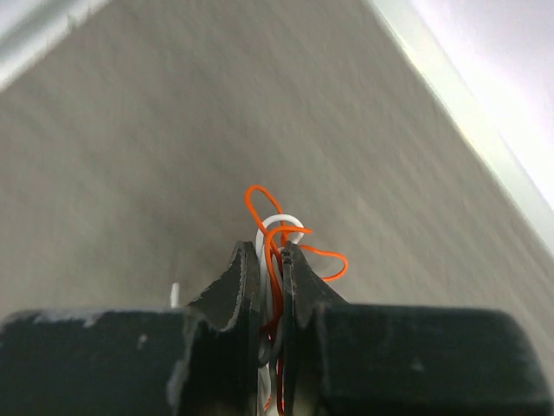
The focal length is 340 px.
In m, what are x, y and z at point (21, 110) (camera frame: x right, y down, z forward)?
(-0.113, -0.044, 0.149)

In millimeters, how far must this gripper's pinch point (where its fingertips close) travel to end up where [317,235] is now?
50

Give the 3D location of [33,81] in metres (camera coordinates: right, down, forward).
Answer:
(-0.108, -0.057, 0.149)

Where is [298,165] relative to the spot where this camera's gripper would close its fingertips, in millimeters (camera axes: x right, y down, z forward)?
(14, -42, 37)

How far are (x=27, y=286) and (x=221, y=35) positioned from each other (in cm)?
15.1

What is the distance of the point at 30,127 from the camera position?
15.0cm

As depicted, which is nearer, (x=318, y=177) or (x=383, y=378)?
(x=383, y=378)

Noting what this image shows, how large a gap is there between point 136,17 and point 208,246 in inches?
4.52

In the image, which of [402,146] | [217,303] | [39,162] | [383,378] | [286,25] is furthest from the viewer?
[402,146]

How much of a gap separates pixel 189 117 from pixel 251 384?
136mm

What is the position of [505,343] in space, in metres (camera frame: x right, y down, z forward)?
(0.022, 0.013, 0.032)

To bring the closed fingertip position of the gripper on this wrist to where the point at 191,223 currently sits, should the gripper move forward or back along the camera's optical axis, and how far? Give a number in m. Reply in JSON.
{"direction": "forward", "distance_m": 0.023}

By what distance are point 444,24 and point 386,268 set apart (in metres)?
0.152

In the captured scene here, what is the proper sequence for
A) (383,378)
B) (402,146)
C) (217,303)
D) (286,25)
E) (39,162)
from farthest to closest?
(402,146), (286,25), (39,162), (217,303), (383,378)

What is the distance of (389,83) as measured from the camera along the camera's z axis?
7.80 inches

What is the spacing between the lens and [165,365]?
0.100ft

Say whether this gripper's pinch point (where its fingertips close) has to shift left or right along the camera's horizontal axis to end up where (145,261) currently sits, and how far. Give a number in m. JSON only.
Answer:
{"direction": "left", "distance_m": 0.062}

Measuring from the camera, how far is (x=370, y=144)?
19.7 cm

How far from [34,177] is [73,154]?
0.019 m

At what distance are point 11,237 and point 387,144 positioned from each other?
19.8cm

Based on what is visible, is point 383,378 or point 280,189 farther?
point 280,189

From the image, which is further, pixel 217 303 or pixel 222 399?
pixel 217 303

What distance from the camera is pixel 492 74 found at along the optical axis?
0.684 feet

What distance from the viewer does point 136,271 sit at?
6.57 inches

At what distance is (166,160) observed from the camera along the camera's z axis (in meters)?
0.167

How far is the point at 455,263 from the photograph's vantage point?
0.723ft

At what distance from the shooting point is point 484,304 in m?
0.231
